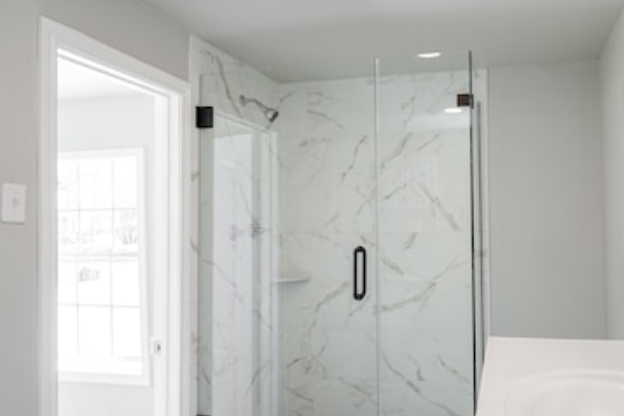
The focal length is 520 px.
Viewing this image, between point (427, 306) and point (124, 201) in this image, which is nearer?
point (427, 306)

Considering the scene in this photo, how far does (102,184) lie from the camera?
12.8 ft

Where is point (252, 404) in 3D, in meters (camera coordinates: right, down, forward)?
(-0.32, 1.13, 2.97)

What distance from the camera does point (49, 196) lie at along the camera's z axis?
6.23ft

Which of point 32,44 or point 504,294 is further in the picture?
point 504,294

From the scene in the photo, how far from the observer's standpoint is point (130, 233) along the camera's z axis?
383 centimetres

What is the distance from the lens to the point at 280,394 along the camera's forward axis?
3142mm

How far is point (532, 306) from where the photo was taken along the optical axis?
9.77 ft

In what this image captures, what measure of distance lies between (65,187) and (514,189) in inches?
124

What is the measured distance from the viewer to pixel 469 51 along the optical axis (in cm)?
269

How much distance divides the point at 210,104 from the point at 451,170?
51.5 inches

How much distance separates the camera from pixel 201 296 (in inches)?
107

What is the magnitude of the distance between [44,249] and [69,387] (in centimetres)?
239

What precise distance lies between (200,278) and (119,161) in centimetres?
154

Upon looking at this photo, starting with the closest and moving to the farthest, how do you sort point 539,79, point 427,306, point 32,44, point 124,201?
1. point 32,44
2. point 427,306
3. point 539,79
4. point 124,201

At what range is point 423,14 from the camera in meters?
2.41

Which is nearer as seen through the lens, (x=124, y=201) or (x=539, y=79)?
(x=539, y=79)

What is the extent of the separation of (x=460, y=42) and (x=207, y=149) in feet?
4.79

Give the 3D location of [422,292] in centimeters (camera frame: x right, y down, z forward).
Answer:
(58, 44, 260)

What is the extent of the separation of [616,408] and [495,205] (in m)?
2.10

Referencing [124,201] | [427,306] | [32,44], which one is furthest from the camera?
[124,201]

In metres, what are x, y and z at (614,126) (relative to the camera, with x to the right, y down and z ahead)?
(1.55, -0.42, 2.49)

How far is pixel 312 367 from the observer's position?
3.13m
